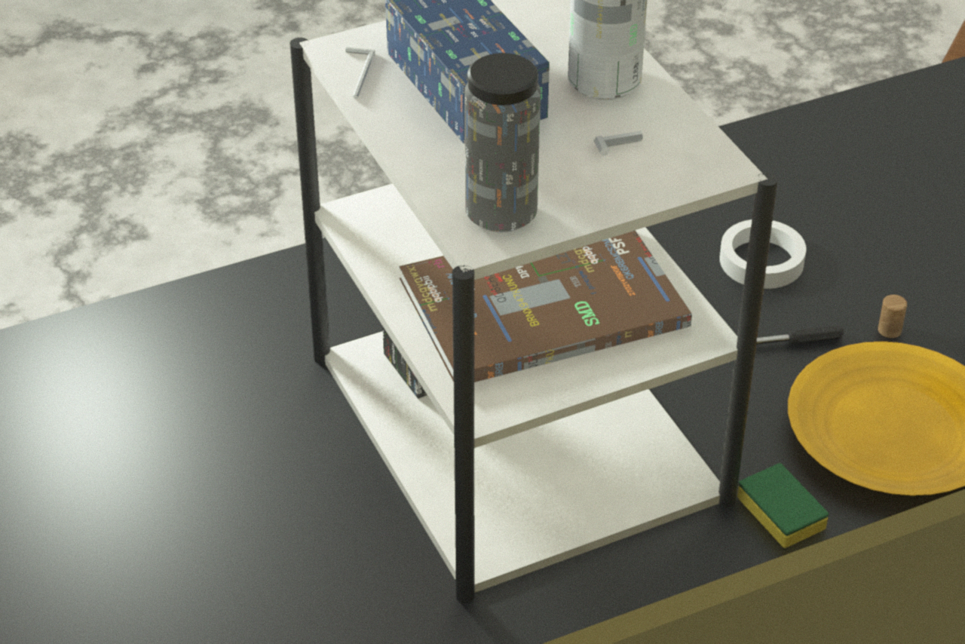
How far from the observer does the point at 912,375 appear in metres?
2.195

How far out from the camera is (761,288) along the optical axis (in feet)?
6.085

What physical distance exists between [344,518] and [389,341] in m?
0.232

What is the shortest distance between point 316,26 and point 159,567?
252.8cm

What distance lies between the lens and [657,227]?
7.884ft

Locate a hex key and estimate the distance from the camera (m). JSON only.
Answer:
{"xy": [616, 141], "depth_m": 1.808}

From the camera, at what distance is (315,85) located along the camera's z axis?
4183mm

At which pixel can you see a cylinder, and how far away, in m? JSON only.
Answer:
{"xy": [892, 316], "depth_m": 2.231}

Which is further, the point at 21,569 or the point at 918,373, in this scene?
the point at 918,373

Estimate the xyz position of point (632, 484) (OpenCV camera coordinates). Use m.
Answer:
(0.159, 0.172, 2.065)

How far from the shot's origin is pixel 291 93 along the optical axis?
416.3 centimetres

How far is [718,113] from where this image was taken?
411.1cm

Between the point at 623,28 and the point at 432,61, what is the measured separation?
0.593 ft

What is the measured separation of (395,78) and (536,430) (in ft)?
1.468

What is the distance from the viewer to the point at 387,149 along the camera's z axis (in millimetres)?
1808

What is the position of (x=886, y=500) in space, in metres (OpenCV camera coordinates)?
(0.428, 0.189, 2.066)

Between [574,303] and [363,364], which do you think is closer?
[574,303]

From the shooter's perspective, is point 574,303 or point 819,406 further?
point 819,406

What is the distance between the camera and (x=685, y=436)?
7.008 feet
